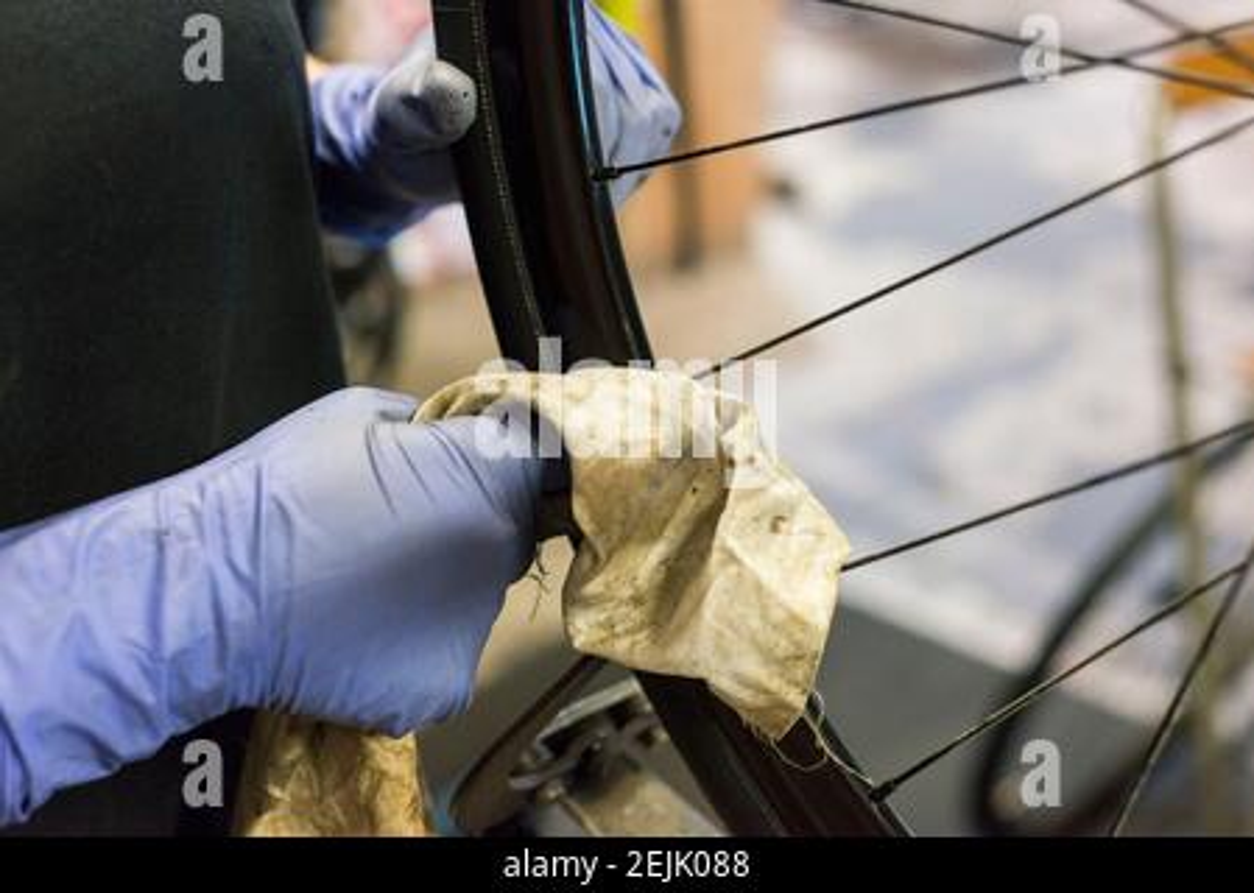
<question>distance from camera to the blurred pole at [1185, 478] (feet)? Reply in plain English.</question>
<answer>Approximately 7.3 ft.</answer>
